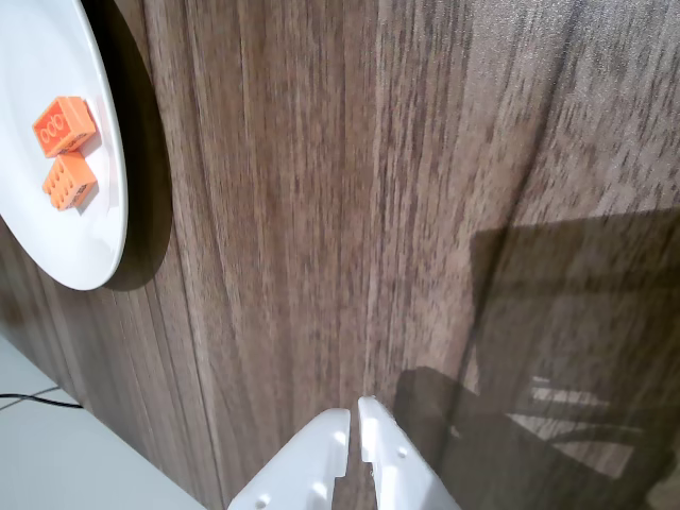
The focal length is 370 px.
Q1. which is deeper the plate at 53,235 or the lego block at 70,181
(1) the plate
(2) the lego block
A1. 1

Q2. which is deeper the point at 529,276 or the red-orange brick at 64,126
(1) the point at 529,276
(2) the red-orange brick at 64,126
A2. 2

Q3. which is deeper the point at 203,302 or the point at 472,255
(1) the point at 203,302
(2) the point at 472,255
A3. 1

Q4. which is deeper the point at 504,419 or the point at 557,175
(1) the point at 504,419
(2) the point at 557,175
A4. 1

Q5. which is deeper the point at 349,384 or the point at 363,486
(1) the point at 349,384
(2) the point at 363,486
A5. 2

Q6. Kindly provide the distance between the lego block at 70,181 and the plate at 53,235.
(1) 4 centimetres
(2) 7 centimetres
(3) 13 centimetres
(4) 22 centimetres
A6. 2

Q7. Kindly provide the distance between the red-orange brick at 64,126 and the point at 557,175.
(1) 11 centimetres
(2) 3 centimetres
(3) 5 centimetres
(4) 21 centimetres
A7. 4

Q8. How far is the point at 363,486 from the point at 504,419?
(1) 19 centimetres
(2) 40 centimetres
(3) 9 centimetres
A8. 3

